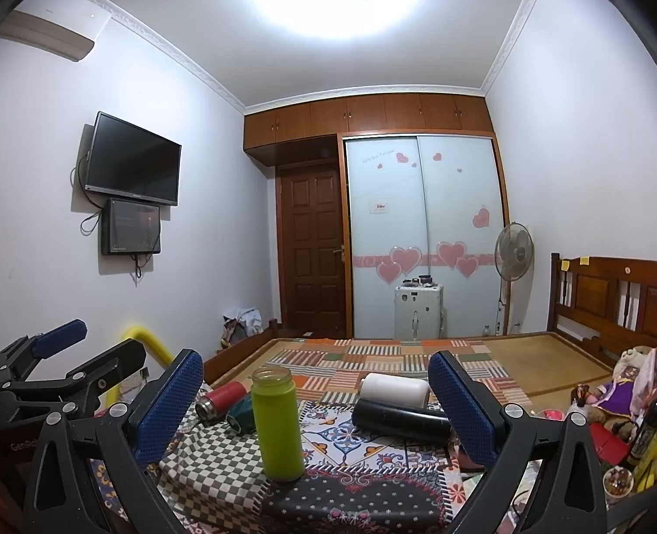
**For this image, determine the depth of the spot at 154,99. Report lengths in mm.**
Estimated at 1245 millimeters.

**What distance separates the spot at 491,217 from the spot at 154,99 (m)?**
Just about 2.835 meters.

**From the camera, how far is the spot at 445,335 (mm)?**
Close to 2234 millimeters.

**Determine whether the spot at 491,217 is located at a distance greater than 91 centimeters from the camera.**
yes

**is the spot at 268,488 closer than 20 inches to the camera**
yes

